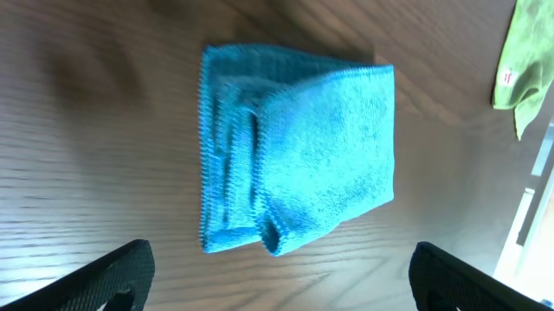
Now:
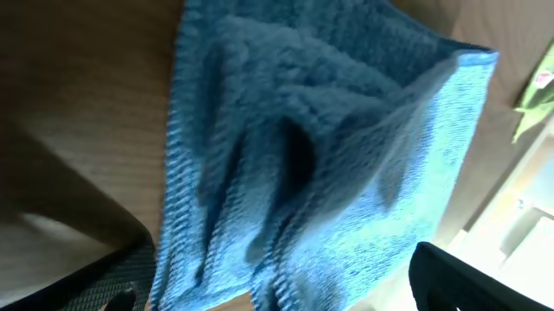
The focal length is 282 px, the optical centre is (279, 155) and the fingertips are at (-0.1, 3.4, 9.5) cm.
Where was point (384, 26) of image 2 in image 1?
[310, 66]
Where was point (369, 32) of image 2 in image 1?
[300, 71]
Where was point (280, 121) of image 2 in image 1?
[247, 113]
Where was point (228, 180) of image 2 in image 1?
[228, 146]
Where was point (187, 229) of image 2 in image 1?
[215, 184]
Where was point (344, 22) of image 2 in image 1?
[283, 69]
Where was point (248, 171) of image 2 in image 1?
[237, 139]
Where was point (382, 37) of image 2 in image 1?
[311, 72]
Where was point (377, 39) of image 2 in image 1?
[308, 73]
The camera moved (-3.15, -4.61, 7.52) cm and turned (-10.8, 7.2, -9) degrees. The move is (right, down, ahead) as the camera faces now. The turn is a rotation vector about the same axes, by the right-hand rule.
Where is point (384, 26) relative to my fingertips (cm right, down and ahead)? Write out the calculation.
Match in image 1: (310, 66)
Lens distortion: small
Without the rotation = (310, 66) rotated by (10.8, -7.2, 9) degrees = (294, 8)
Parallax in x = 294 - 384 = -90 px
Pixels from centre = 294 - 279 = 15 px
Depth = (focal length * move right - pixels from centre * move ahead) / parallax = (282 * (-3.15) - 15 * 7.52) / (-90) = (-888.3 - 112.8) / (-90) = -1001.1 / (-90) = 11.1 cm
Right of the camera = (x - centre x) * depth / focal length = (384 - 279) * 11.1 / 282 = 4.1 cm
Down from the camera = (y - centre y) * depth / focal length = (26 - 155) * 11.1 / 282 = -5.1 cm
From the fingertips = (right, down, depth) - fingertips = (4.1, -5.1, 11.1) - (-0.1, 3.4, 9.5) = (4.2, -8.5, 1.6) cm
Between the fingers? no
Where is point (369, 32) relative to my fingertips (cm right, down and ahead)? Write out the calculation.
Match in image 1: (300, 71)
Lens distortion: small
Without the rotation = (300, 71) rotated by (10.8, -7.2, 9) degrees = (283, 12)
Parallax in x = 283 - 369 = -86 px
Pixels from centre = 283 - 279 = 4 px
Depth = (focal length * move right - pixels from centre * move ahead) / parallax = (282 * (-3.15) - 4 * 7.52) / (-86) = (-888.3 - 30.08) / (-86) = -918.38 / (-86) = 10.7 cm
Right of the camera = (x - centre x) * depth / focal length = (369 - 279) * 10.7 / 282 = 3.4 cm
Down from the camera = (y - centre y) * depth / focal length = (32 - 155) * 10.7 / 282 = -4.7 cm
From the fingertips = (right, down, depth) - fingertips = (3.4, -4.7, 10.7) - (-0.1, 3.4, 9.5) = (3.5, -8.1, 1.2) cm
Between the fingers? no
